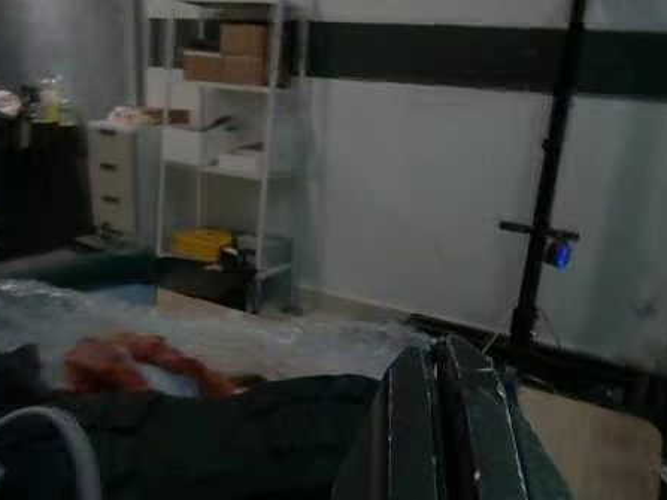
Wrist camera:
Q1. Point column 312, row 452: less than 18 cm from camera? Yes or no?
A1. No.

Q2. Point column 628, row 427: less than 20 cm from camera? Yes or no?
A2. No.

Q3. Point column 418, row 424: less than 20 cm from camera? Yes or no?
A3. Yes.

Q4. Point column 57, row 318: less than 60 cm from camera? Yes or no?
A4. Yes.

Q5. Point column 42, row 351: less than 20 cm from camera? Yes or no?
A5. No.

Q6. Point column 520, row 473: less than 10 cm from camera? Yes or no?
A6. Yes.

